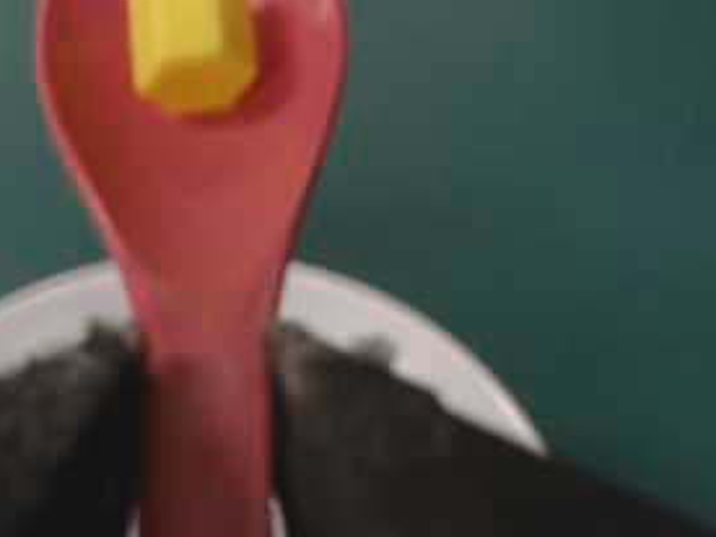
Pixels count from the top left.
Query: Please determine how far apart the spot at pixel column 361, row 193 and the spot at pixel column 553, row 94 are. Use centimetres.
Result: about 5.9 cm
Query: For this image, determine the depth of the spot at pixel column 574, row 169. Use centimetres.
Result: about 43.9 cm
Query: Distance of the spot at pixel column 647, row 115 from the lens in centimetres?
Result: about 44.8 cm
